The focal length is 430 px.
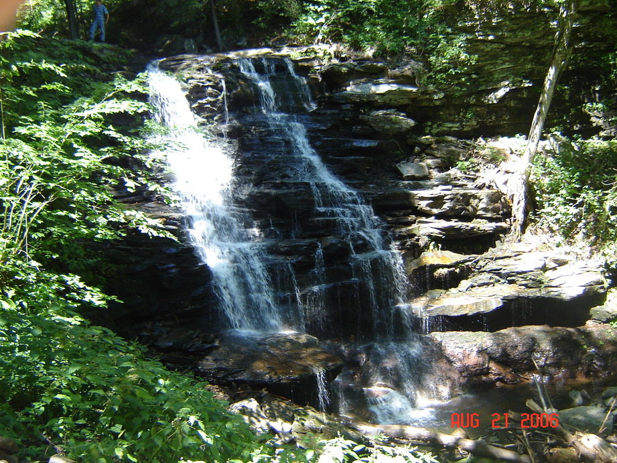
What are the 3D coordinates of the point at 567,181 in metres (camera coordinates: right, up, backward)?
(5.86, 1.14, -9.67)

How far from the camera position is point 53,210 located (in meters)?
5.62

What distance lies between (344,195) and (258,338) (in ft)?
14.3

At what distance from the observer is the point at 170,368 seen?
6510mm

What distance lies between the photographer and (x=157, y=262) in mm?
7784

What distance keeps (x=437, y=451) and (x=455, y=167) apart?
26.7 feet

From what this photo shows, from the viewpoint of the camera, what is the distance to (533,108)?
473 inches

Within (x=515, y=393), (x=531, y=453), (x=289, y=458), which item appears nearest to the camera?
(x=289, y=458)

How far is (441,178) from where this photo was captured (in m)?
11.0

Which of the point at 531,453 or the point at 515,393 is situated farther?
the point at 515,393

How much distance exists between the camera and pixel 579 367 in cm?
716

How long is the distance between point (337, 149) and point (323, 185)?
2.01 m

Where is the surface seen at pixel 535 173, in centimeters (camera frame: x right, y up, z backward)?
(541, 137, -1019)

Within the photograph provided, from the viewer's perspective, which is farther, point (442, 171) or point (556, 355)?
point (442, 171)

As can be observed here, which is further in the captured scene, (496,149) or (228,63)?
(228,63)

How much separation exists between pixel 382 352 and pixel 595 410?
3307mm

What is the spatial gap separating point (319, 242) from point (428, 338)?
9.42ft

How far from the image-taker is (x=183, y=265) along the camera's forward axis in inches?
314

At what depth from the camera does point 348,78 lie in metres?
13.3

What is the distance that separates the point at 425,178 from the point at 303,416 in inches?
289

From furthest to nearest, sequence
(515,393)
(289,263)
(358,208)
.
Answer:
(358,208)
(289,263)
(515,393)

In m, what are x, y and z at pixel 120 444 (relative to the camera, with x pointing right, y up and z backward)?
(-1.01, -1.14, -2.30)

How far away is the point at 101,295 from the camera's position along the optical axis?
4.61 m
